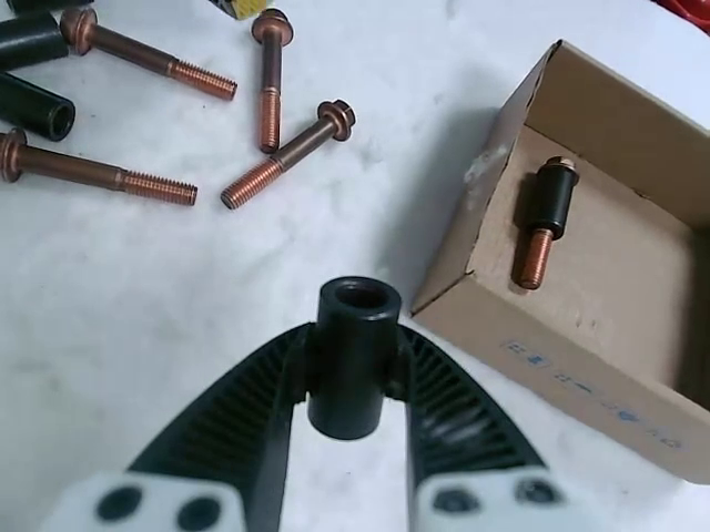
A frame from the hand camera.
**Answer this for the image: the short black cylindrical sleeve at [353, 361] closer to the camera than the brown cardboard box at [472, 262]? True or false?**
True

**Answer this for the image: the spot at [56, 169] closer to the camera than the spot at [326, 128]? True or false?**
True

**Answer this for the image: the spot at [179, 345] closer to the camera than the spot at [468, 58]? True or false?**
True

**Answer this for the image: the spot at [133, 364] closer to the camera than the spot at [458, 405]? True or false?**
False

**If you measured straight from the spot at [513, 362] to the brown cardboard box at [472, 262] with a ruler, what would you get?**
Approx. 2.3 inches

**depth of the spot at [513, 362]**
Approx. 8.2 inches

**I'm wondering how far the spot at [133, 364] is from the spot at [179, 345].**
Approx. 0.6 inches

**Distance, the spot at [326, 128] to the short black cylindrical sleeve at [353, 361]?**
Approx. 5.5 inches

